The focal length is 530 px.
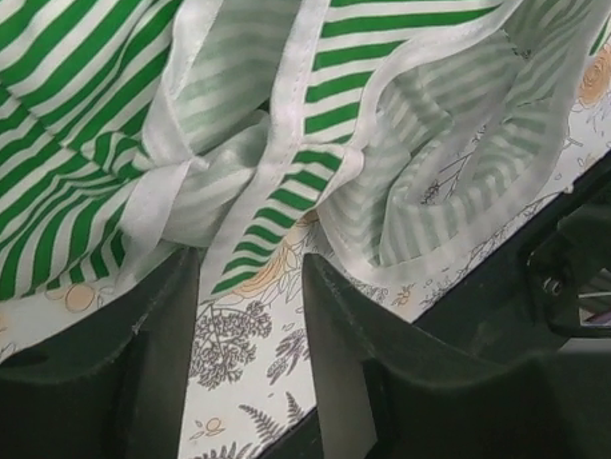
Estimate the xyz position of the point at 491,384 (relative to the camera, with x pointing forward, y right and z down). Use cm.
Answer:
(4.2, 1.4, 1.2)

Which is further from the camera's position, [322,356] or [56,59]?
[56,59]

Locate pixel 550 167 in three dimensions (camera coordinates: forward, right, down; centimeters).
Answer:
(23.0, 10.3, -2.7)

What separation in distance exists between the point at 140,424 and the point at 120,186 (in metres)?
0.09

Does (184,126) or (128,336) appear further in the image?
(184,126)

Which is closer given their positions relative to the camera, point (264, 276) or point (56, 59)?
point (56, 59)

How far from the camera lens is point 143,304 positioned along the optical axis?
3.84 inches

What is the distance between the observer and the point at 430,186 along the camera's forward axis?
11.62 inches

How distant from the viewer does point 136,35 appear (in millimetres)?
154

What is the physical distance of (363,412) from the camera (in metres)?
0.07

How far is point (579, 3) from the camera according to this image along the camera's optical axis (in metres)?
0.22

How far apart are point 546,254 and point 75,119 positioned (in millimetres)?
322

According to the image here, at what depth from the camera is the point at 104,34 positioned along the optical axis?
0.476ft

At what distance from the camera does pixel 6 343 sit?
0.19m

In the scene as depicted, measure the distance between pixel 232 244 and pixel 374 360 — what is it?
4.16 inches

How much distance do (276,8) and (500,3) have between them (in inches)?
3.77

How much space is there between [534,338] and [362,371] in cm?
37.9

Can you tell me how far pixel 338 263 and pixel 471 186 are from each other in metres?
0.08

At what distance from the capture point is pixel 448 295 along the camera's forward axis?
1.105ft

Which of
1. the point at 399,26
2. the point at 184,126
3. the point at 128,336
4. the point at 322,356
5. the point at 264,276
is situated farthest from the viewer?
the point at 264,276

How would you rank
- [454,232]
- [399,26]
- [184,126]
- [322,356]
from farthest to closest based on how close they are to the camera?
[454,232], [399,26], [184,126], [322,356]

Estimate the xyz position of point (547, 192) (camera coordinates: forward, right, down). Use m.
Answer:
(0.361, 0.160, -0.025)

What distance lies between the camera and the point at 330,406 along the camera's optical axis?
10.1cm
